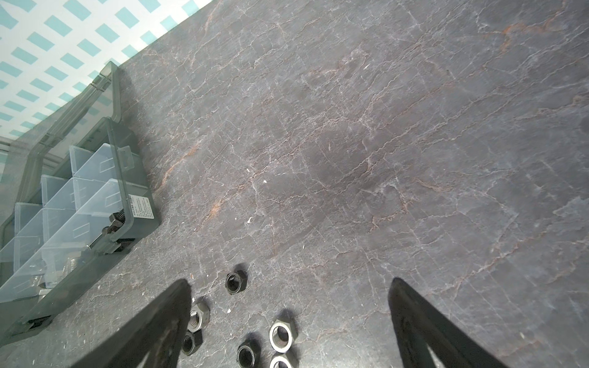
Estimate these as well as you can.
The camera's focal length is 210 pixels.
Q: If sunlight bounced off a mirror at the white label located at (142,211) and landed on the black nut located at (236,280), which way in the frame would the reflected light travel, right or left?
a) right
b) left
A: a
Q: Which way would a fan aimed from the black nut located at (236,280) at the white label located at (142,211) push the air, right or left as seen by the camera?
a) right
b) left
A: b
